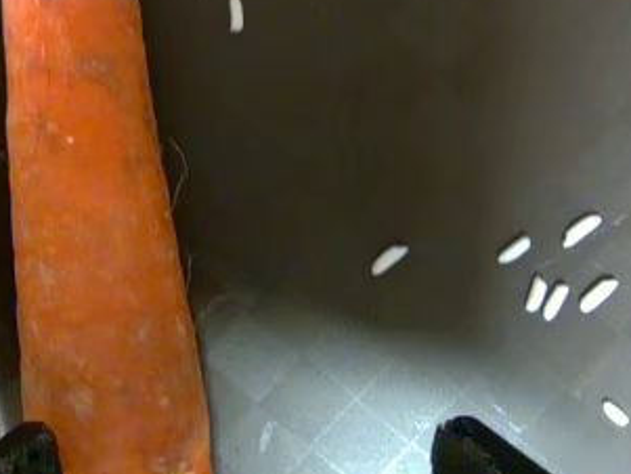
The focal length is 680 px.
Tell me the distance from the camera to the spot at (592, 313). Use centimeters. 11.7
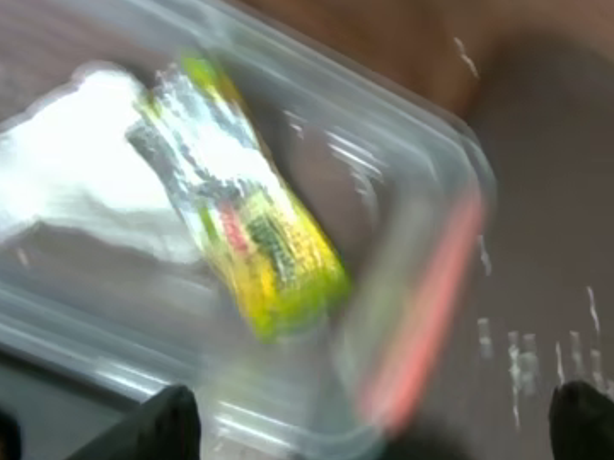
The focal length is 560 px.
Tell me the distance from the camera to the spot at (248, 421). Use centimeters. 29.6
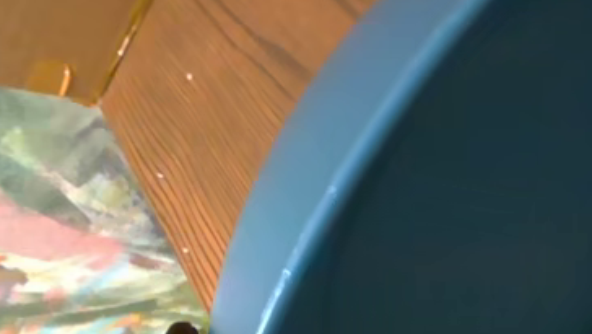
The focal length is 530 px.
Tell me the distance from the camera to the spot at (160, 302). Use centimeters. 104.2
